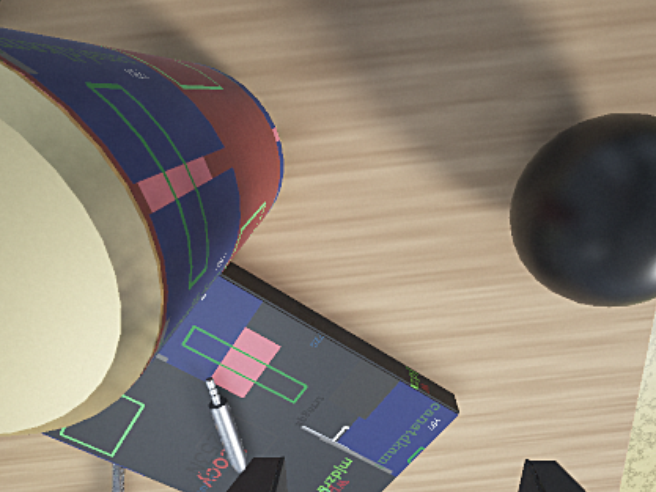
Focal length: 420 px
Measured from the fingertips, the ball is 3.7 inches away.
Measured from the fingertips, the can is 3.6 inches away.
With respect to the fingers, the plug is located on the left.
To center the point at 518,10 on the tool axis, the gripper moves 1.8 inches right and 4.7 inches up.
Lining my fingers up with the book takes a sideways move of 2.2 inches left.
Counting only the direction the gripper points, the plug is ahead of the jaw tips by 3.0 inches.
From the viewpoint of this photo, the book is 8.0 inches away.
